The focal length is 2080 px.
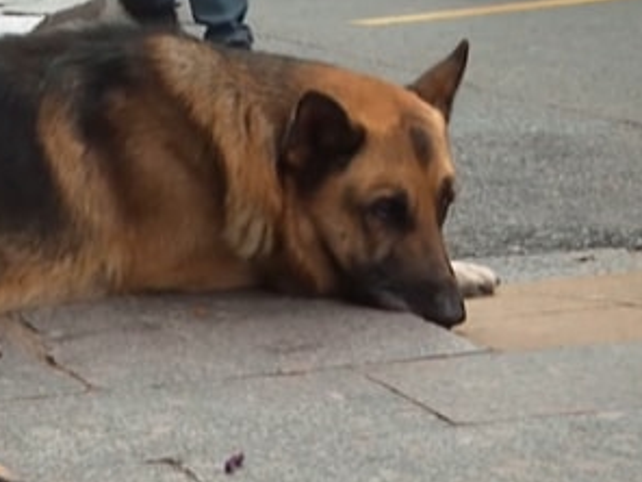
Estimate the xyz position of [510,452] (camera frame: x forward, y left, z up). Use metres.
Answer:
(4.03, -0.36, -0.41)

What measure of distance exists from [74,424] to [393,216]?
1505 millimetres

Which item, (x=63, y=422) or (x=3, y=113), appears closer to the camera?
(x=63, y=422)

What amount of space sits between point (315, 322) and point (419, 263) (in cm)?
32

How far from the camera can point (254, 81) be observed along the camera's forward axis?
577 cm

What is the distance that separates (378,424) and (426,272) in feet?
4.11

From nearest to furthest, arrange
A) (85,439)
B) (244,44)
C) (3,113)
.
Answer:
(85,439) < (3,113) < (244,44)

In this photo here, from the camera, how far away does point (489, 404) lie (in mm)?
4438

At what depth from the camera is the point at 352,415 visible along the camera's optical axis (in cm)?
437

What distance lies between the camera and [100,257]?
5.63 meters

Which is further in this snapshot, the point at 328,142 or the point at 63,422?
the point at 328,142

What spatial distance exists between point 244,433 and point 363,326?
46.7 inches

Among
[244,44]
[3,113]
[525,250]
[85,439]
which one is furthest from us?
[244,44]

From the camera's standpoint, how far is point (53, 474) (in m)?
3.95

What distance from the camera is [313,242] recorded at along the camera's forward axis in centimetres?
565

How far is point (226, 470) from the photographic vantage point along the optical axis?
13.0 feet

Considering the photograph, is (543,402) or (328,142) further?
(328,142)

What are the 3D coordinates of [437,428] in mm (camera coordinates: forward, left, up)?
(4239, -234, -379)

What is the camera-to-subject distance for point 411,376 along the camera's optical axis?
478 cm

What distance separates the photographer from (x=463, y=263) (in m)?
6.16

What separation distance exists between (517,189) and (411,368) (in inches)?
101

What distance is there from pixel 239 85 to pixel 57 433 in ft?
5.67

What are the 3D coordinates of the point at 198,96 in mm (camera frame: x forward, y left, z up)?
(5675, 335, 395)
